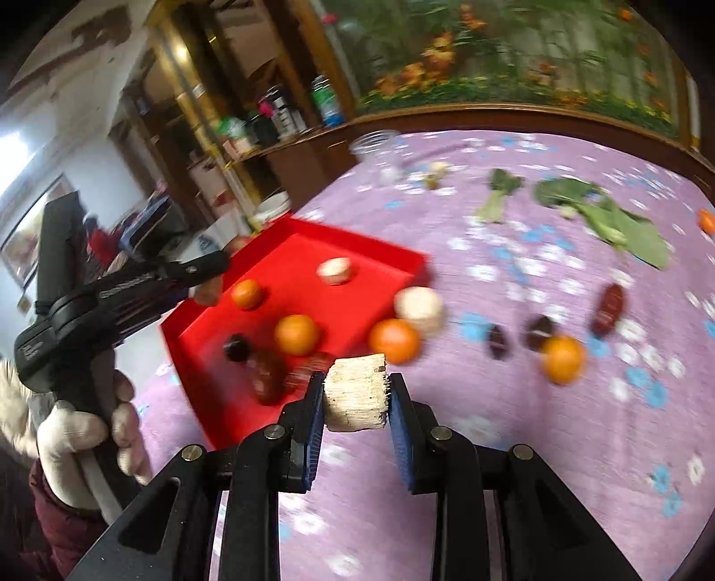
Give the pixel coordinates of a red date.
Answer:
(610, 304)

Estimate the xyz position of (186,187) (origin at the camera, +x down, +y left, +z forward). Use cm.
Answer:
(-157.7, 217.1, 284.5)

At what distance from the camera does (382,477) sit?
0.150m

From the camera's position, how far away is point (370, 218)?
363 mm

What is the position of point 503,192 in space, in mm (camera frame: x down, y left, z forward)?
(-154, -202, 303)

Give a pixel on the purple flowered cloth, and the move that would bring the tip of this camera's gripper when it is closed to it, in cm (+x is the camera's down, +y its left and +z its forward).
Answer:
[559,447], offset (5.1, -12.8, -1.0)

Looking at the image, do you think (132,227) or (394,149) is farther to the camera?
(132,227)

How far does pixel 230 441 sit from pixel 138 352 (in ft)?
7.984

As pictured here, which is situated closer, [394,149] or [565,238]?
[565,238]

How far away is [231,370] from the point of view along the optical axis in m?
0.248

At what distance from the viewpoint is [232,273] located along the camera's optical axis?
33.9 cm

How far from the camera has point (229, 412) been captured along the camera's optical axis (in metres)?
0.215

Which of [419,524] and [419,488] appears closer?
[419,488]

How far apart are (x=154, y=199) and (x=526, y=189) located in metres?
4.262

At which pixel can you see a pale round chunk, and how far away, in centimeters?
(419, 306), 19.9 centimeters

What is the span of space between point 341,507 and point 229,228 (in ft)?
10.309

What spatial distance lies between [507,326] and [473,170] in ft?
1.028

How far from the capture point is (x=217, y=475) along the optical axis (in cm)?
6.2

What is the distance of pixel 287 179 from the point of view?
1.583 m

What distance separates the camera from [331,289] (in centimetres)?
28.2

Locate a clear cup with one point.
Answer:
(376,143)
